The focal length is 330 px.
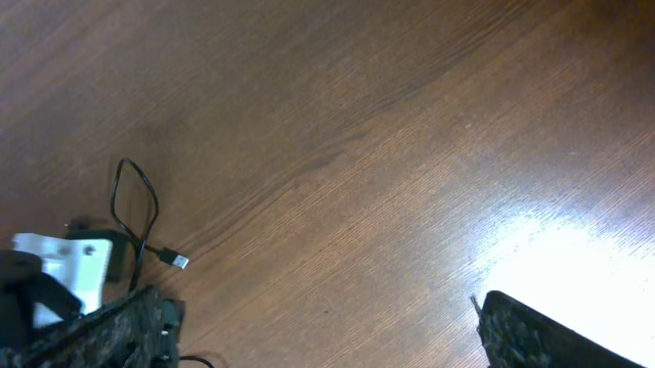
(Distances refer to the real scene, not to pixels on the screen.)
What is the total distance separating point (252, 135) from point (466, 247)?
0.270 metres

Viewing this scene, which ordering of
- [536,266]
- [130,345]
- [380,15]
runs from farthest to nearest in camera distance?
[380,15] → [536,266] → [130,345]

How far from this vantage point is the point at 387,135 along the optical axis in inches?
14.77

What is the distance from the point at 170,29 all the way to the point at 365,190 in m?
0.306

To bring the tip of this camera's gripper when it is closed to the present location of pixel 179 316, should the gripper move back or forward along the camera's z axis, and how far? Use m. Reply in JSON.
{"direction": "forward", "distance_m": 0.198}

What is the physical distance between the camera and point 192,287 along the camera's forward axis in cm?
37.2

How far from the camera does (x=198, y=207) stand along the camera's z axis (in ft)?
1.245

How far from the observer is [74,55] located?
40.4cm

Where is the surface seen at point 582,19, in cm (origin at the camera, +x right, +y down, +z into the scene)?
(29.4, -18.6, 37.5)

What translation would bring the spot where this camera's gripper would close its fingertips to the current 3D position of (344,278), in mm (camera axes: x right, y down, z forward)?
(22, 70, 270)

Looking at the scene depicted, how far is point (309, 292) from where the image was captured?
36.5cm

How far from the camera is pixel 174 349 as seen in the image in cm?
28.5

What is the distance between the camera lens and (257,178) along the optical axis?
1.243 ft

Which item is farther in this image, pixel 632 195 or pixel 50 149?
pixel 50 149

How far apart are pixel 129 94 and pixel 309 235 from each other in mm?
274

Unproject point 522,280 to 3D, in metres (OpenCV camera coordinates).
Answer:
(0.213, 0.105, 0.355)

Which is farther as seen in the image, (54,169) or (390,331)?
(54,169)

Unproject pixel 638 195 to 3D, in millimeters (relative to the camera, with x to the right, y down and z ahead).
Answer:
(339, 14, 356)

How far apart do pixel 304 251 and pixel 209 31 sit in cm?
28.6

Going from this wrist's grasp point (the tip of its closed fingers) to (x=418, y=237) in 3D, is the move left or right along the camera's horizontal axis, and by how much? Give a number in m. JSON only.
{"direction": "right", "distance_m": 0.103}

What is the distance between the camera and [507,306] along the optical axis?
0.271 ft

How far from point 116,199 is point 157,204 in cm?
5.1

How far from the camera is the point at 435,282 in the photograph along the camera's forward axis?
0.359 m

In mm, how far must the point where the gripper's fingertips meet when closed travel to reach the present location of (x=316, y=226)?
276

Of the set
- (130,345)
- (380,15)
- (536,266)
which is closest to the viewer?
(130,345)

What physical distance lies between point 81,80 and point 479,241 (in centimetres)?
50.4
